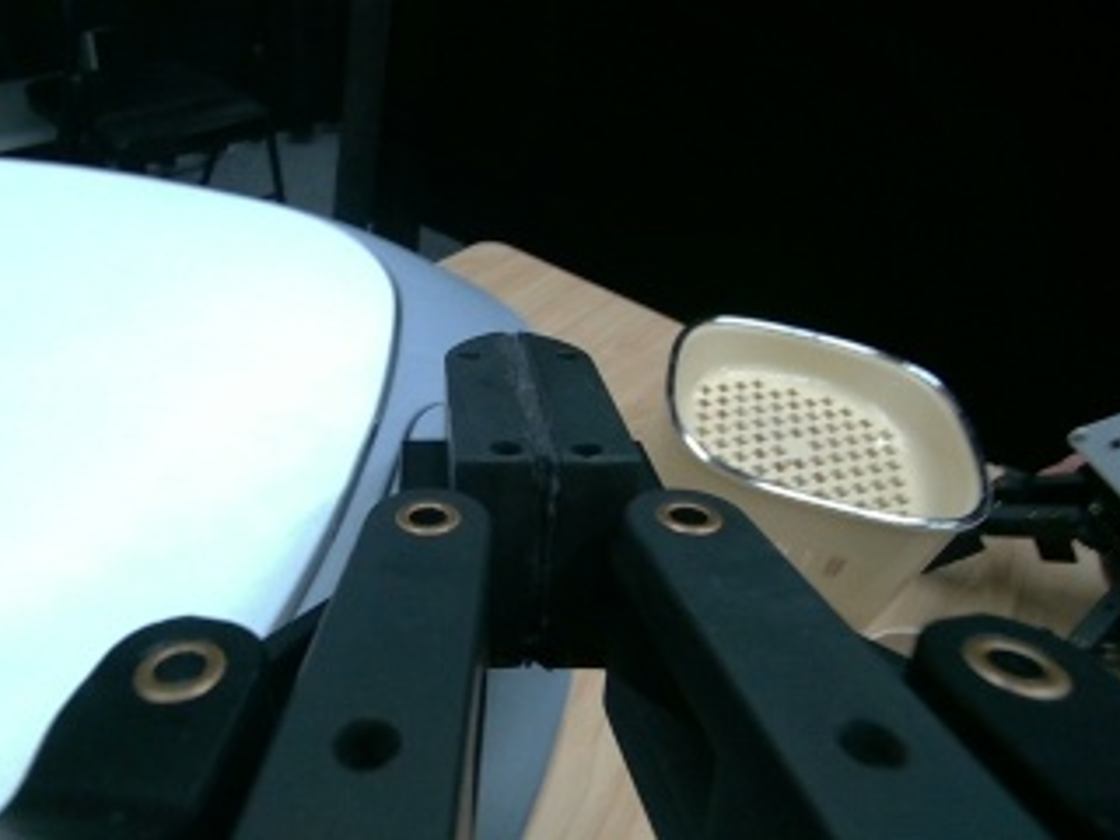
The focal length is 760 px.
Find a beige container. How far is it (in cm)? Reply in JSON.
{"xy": [820, 428], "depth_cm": 38.7}
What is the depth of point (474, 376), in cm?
10.5
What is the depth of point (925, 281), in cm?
92.1
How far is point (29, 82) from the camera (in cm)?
178.0
